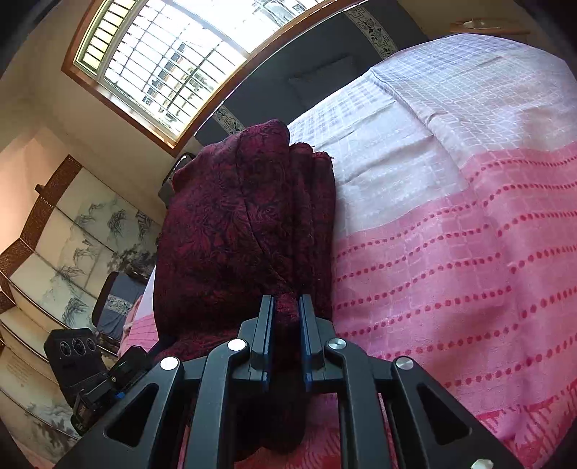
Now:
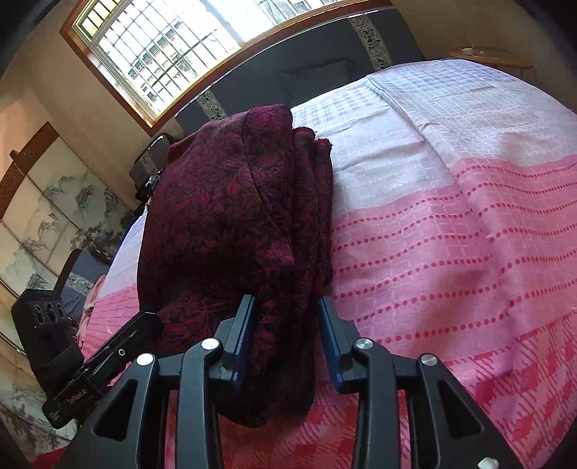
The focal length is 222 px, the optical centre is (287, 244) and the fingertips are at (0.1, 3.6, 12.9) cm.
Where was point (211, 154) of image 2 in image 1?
[208, 189]
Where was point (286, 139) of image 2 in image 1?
[281, 164]
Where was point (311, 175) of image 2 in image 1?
[307, 201]
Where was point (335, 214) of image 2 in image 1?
[336, 238]
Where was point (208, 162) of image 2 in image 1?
[206, 199]
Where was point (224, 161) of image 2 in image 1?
[219, 199]
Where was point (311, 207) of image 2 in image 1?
[304, 244]
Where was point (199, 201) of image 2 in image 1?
[200, 245]
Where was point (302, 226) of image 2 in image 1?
[298, 269]
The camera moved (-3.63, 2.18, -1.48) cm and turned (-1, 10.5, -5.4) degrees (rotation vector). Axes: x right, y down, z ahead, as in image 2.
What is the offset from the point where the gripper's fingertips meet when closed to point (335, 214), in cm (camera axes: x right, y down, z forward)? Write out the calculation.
Match in image 1: (336, 238)
Lens distortion: small
Without the rotation = (336, 238) rotated by (1, -10.5, 5.4) degrees = (295, 237)
Parallax in x = 295 - 335 = -40 px
Pixels from centre = 295 - 287 = 8 px
Depth = (focal length · move right - pixels from centre · move ahead) / parallax = (222 · (-3.63) - 8 · (-1.48)) / (-40) = (-805.86 - (-11.84)) / (-40) = -794.02 / (-40) = 19.9 cm
Right of the camera = (x - centre x) · depth / focal length = (335 - 287) · 19.9 / 222 = 4.3 cm
Down from the camera = (y - centre y) · depth / focal length = (214 - 244) · 19.9 / 222 = -2.7 cm
From the fingertips = (right, down, depth) - fingertips = (4.3, -2.7, 19.9) - (0.1, 3.6, 12.9) = (4.2, -6.3, 7.0) cm
Between the fingers? no
